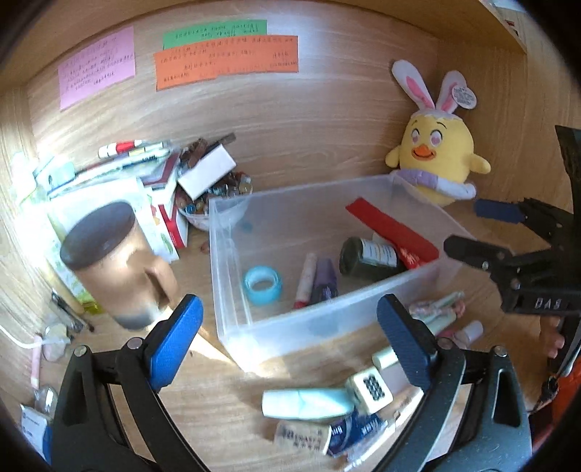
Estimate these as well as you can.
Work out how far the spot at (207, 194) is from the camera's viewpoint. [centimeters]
Approx. 27.4 centimeters.

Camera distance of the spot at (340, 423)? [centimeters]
Approx. 12.3 centimeters.

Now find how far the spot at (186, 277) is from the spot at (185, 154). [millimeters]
Approx. 173 millimeters.

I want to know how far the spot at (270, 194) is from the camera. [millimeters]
Approx. 250 millimeters.

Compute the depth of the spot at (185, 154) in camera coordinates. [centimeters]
Approx. 28.2 centimeters.

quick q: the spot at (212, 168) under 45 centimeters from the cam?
Yes.

